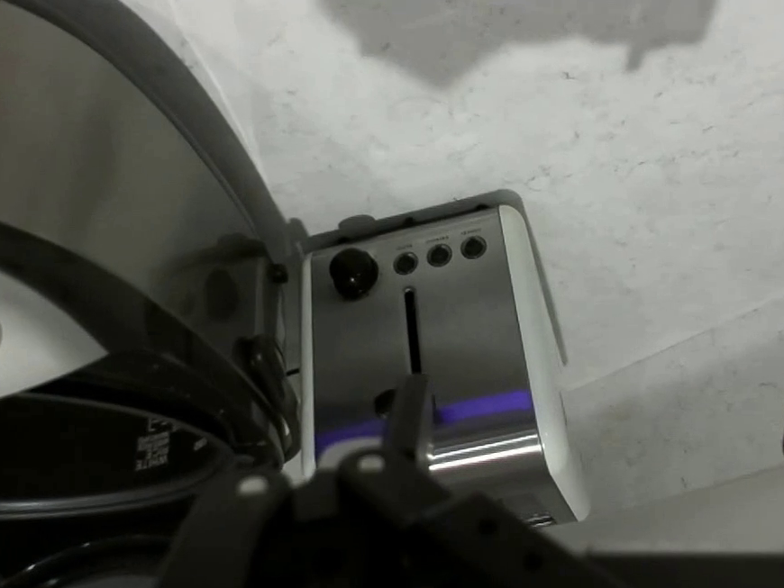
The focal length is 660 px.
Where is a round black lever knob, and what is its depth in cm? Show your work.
Position in the image: (352, 264)
Edge pixels: (335, 254), (370, 289)
Apparent size = √((370 − 335)² + (289 − 254)²) = 49 px
Physical size ≈ 3.1 cm
Depth = focal length × physical size / apparent size = 660 × 3.1 / 49 = 41.8 cm
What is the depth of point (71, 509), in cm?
40.4
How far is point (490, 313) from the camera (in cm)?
39.1
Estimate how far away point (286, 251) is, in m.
0.462
